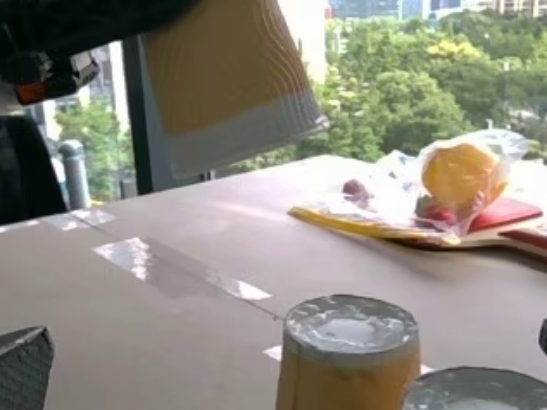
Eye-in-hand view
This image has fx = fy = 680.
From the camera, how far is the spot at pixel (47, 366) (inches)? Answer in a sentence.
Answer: Measured from the camera, the spot at pixel (47, 366) is 3.8 in away.
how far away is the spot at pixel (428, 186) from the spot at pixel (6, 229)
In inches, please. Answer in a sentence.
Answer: The real-world distance between the spot at pixel (6, 229) and the spot at pixel (428, 186) is approximately 17.6 in.
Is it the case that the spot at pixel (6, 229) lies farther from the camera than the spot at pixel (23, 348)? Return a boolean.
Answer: True
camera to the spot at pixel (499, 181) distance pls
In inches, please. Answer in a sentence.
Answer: From the look of it, the spot at pixel (499, 181) is 24.1 in from the camera.
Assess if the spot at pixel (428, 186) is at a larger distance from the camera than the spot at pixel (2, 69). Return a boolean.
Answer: True
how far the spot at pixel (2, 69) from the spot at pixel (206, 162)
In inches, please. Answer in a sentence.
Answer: The estimated distance from the spot at pixel (206, 162) to the spot at pixel (2, 69) is 3.7 in.
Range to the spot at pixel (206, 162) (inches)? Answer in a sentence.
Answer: The estimated depth of the spot at pixel (206, 162) from the camera is 12.0 in.
